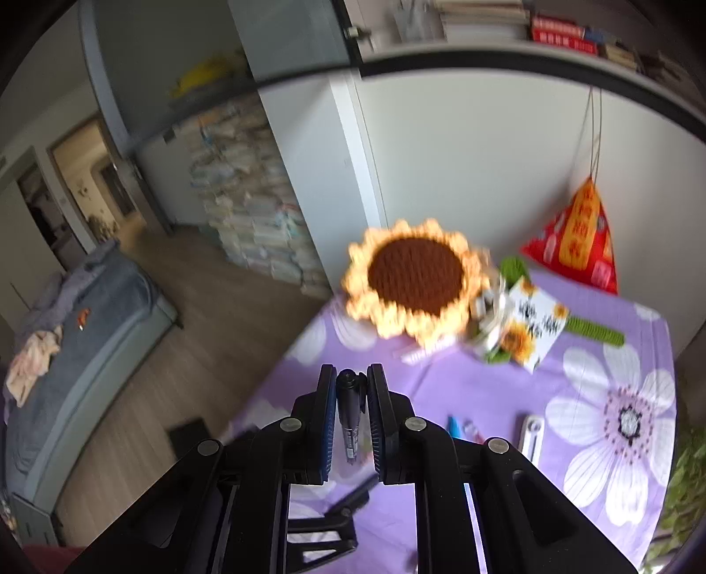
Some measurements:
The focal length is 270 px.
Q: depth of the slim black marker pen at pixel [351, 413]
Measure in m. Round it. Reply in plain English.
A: The slim black marker pen at pixel [351, 413] lies at roughly 0.12 m from the camera.
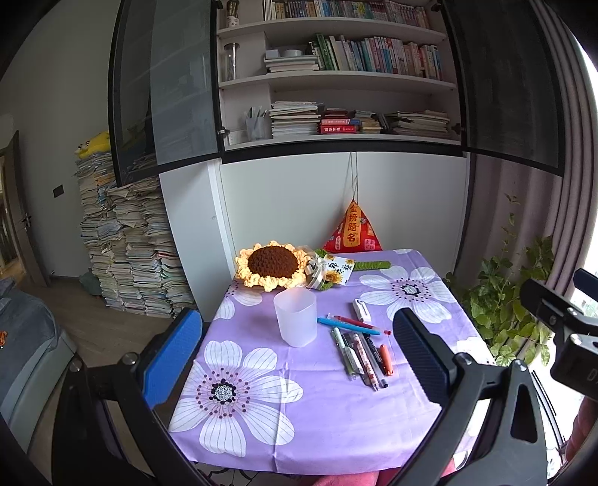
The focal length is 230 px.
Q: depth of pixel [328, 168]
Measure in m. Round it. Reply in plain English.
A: Pixel [328, 168] lies at roughly 0.82 m from the camera.
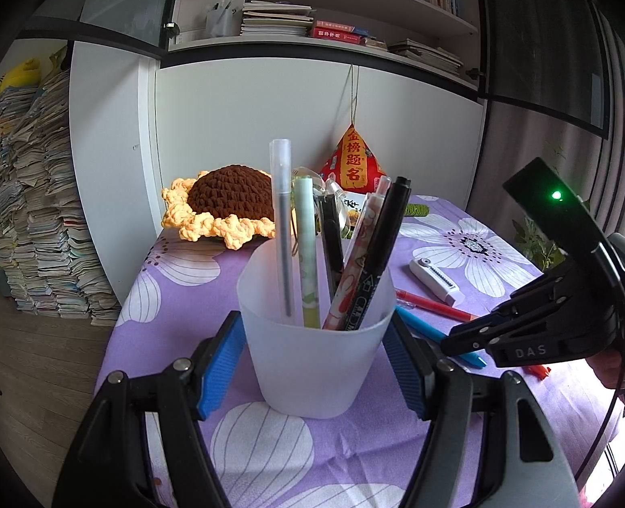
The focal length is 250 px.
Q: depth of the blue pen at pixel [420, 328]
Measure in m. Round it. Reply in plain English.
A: The blue pen at pixel [420, 328] lies at roughly 0.20 m from the camera.
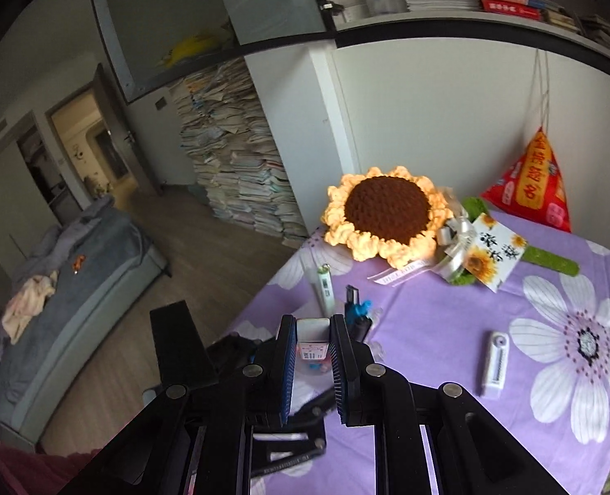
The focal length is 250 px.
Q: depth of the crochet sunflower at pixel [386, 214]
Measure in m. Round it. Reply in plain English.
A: The crochet sunflower at pixel [386, 214] lies at roughly 0.33 m from the camera.
